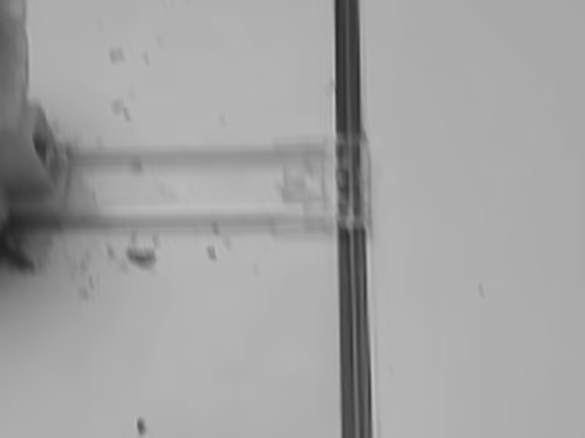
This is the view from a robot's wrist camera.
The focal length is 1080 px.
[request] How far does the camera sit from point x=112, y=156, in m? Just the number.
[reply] 0.421
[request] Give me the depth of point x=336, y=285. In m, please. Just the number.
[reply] 0.386
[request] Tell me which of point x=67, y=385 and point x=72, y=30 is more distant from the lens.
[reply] point x=72, y=30
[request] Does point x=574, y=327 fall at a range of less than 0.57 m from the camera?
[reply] yes
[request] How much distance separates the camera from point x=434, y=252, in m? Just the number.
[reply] 0.392
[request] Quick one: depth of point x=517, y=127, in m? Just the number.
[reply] 0.421
